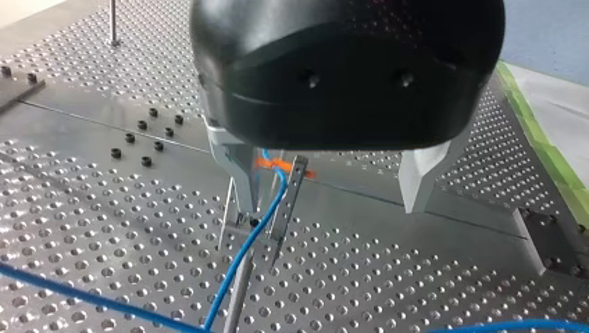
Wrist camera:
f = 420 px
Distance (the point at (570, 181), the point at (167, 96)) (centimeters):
57
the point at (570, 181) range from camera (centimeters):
61
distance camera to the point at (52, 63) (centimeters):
53
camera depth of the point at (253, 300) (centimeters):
33
